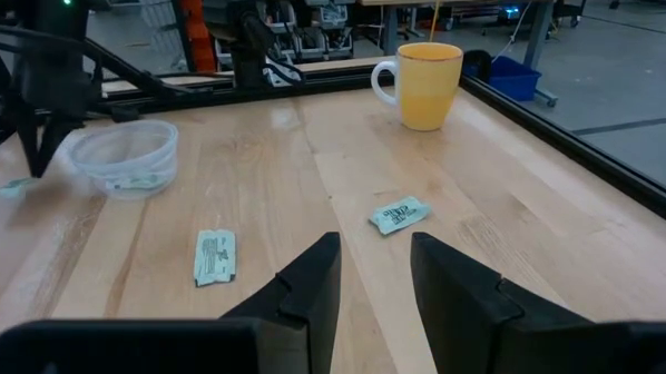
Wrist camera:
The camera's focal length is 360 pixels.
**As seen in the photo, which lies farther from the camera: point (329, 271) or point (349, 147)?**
Point (349, 147)

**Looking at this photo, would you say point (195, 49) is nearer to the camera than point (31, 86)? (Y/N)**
N

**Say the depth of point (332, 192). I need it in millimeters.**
385 mm

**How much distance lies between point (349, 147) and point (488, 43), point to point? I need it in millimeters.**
3584 mm

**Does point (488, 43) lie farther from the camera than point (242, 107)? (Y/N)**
Y

